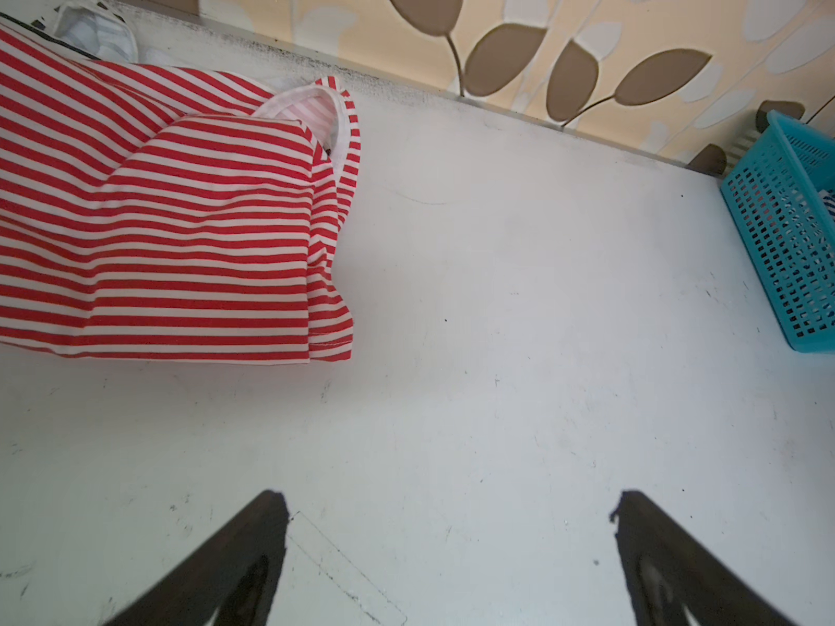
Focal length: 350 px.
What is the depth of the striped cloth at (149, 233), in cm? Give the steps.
Physical span: about 17.8 cm
Endpoints: (144, 358), (156, 66)
Span in pixels = sqrt((156 - 144)^2 + (358 - 66)^2) = 292 px
Depth = focal length * physical span / span in pixels = 350 * 17.8 / 292 = 21.3 cm
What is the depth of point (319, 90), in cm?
24.8
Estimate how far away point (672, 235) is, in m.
0.48
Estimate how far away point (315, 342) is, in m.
0.22
